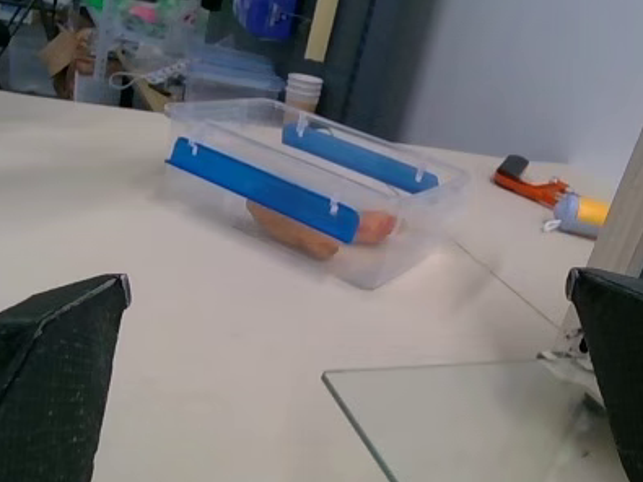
Input: Tell me how far into the scene the point at (98, 365) sits, measured from the camera. Round it.
Output: 9 centimetres.
Input: Tell me how far into the scene the point at (450, 186) sits, measured from the camera. Round it.
Output: 46 centimetres.
Input: Tell me how far into the scene the point at (241, 170) sits, measured from the camera. Round it.
Output: 42 centimetres.
Input: Tell me how far into the scene the point at (468, 318) sits, measured from the camera. Round it.
Output: 42 centimetres.
Input: Tell me how far into the scene the point at (402, 349) sits, measured from the camera. Round it.
Output: 36 centimetres.
Input: Tell me how far into the scene the point at (280, 8) sits, measured from the camera. Round it.
Output: 136 centimetres.
